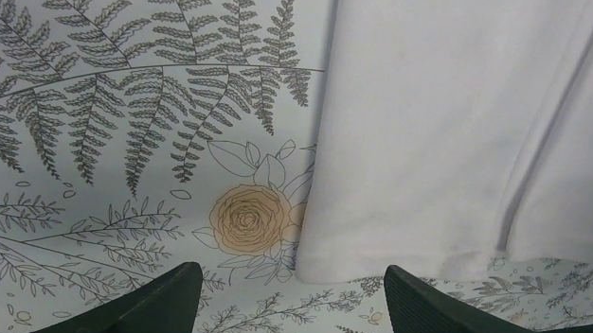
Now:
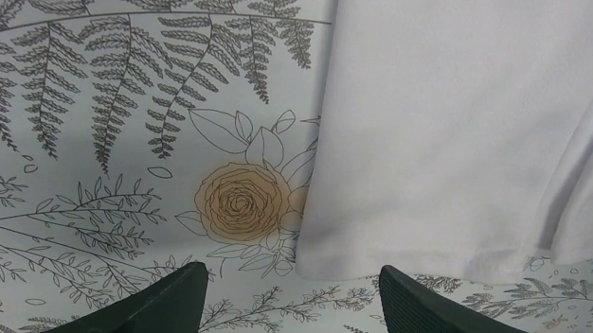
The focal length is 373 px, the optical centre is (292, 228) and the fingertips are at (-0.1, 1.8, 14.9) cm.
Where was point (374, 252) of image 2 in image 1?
[362, 257]
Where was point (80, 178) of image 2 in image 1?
[112, 201]
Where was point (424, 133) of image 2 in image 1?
[401, 155]
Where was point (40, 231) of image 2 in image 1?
[72, 249]
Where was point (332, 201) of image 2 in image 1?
[326, 213]
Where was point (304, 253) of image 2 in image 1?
[302, 261]
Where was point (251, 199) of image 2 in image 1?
[257, 215]
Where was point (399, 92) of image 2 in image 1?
[380, 122]
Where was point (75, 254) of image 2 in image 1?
[101, 269]
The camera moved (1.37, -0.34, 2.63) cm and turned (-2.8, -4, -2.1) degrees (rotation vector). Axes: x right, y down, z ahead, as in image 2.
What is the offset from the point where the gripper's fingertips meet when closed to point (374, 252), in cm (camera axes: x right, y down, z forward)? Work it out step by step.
In image 1: (362, 257)
Lens distortion: small
With the camera's turn undone = (362, 257) rotated by (2.8, 4, 2.1) degrees = (388, 242)
Disparity in x = 388 - 374 = 14 px
Pixels from centre = 388 - 292 = 96 px
Depth = (focal length * move right - pixels from centre * move ahead) / disparity = (373 * 1.37 - 96 * 2.63) / 14 = (511.01 - 252.48) / 14 = 258.53 / 14 = 18.5 cm
Right of the camera = (x - centre x) * depth / focal length = (374 - 292) * 18.5 / 373 = 4.1 cm
Down from the camera = (y - centre y) * depth / focal length = (252 - 228) * 18.5 / 373 = 1.2 cm
From the fingertips = (right, down, depth) - fingertips = (4.1, 1.2, 18.5) - (-0.1, 1.8, 14.9) = (4.2, -0.6, 3.6) cm
Would closing now pinch that exact spot? no
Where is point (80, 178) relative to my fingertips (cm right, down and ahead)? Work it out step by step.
In image 1: (112, 201)
Lens distortion: small
With the camera's turn undone = (112, 201) rotated by (2.8, 4, 2.1) degrees = (144, 178)
Disparity in x = 144 - 80 = 64 px
Pixels from centre = 144 - 292 = -148 px
Depth = (focal length * move right - pixels from centre * move ahead) / disparity = (373 * 1.37 - (-148) * 2.63) / 64 = (511.01 - (-389.24)) / 64 = 900.25 / 64 = 14.1 cm
Right of the camera = (x - centre x) * depth / focal length = (80 - 292) * 14.1 / 373 = -8.0 cm
Down from the camera = (y - centre y) * depth / focal length = (178 - 228) * 14.1 / 373 = -1.9 cm
From the fingertips = (right, down, depth) - fingertips = (-8.0, -1.9, 14.1) - (-0.1, 1.8, 14.9) = (-7.9, -3.7, -0.8) cm
Would closing now pinch that exact spot? no
